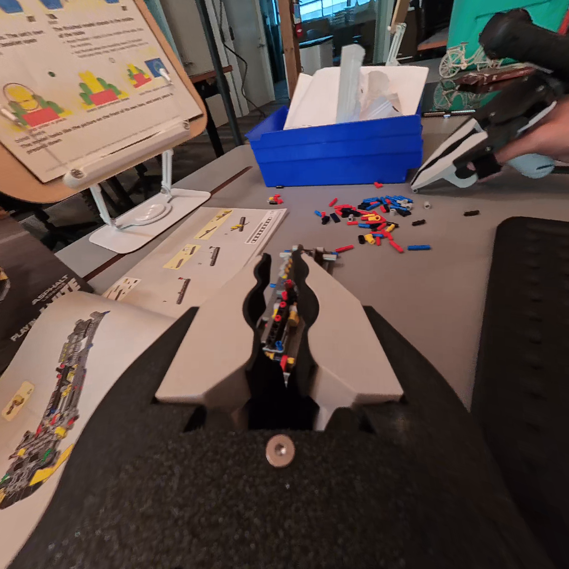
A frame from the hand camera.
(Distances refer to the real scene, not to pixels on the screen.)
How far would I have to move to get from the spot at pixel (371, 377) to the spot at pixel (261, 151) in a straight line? Roughly 46.6 centimeters
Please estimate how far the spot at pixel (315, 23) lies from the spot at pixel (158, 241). Roughly 664.4 centimeters
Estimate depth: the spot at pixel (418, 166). Roughly 37.9 centimeters
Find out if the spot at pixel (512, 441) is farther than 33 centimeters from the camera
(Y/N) N
